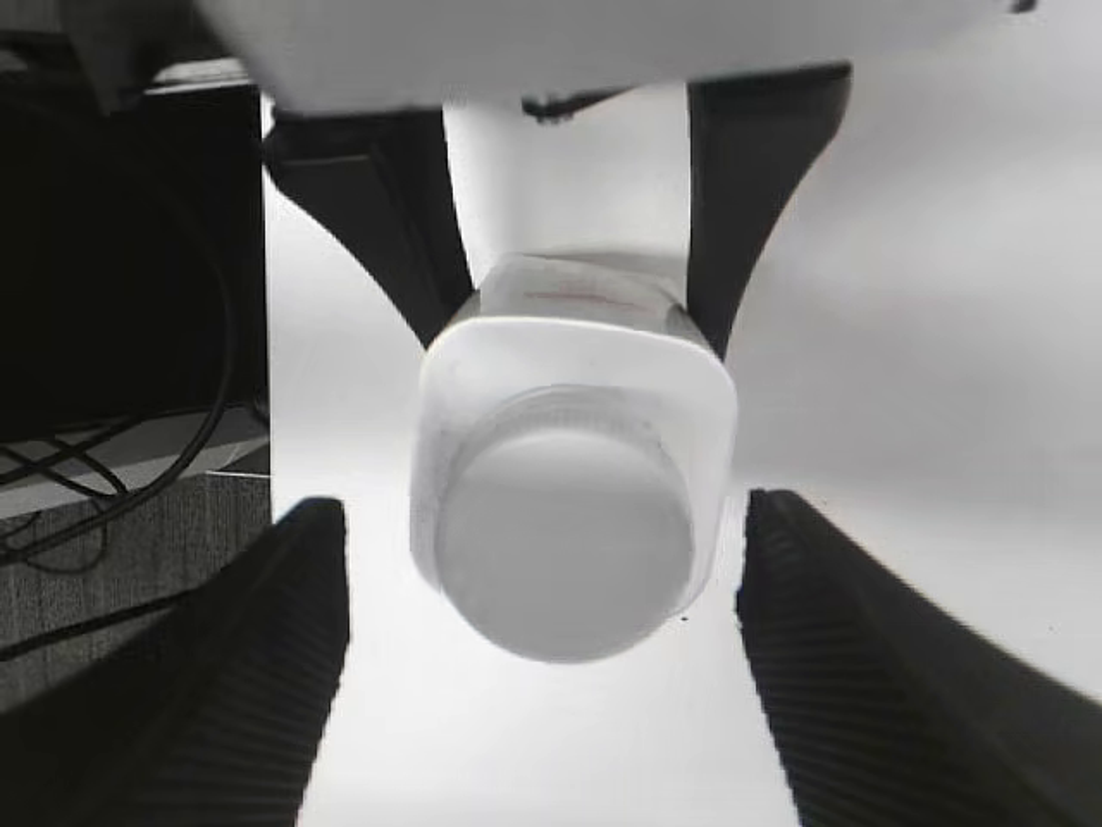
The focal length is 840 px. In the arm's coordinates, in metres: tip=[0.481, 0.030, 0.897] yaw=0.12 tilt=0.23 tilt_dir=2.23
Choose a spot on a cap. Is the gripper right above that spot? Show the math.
Cap: pixel (560, 541)
Going straight down, the gripper lands at: (548, 552)
Offset right in the picture ≈ 0.002 m
Offset up in the picture ≈ 0.002 m
Picture right, in the arm's axes = (cos(yaw), sin(yaw)) = (cos(0.12), sin(0.12)) = (0.993, 0.120)
Picture up, in the arm's axes = (-sin(yaw), cos(yaw)) = (-0.120, 0.993)
Move = offset right · picture right + offset up · picture up = 0.002 · (0.993, 0.120) + 0.002 · (-0.120, 0.993) = (0.002, 0.002) m
Target = tip + move = (0.481, 0.030) + (0.002, 0.002) = (0.483, 0.032) m
Length of the move = √(0.002² + 0.002²) = 0.003 m
Lined up (within 0.02 m)? 0.003 < 0.02, so yes
